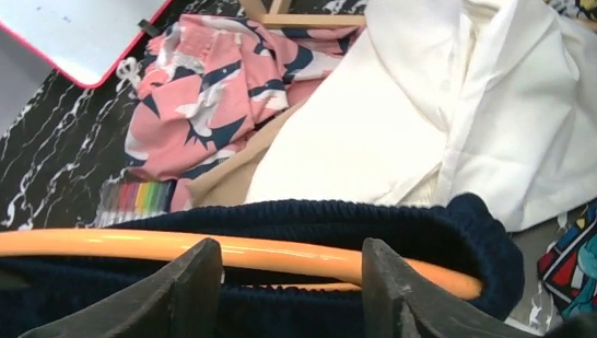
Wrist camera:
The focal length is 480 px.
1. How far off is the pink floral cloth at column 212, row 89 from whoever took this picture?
Roughly 57.1 centimeters.
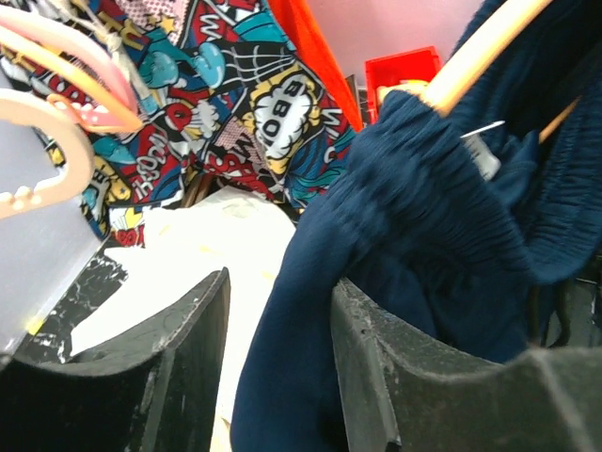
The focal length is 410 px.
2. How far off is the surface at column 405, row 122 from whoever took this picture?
Roughly 12.6 centimeters.
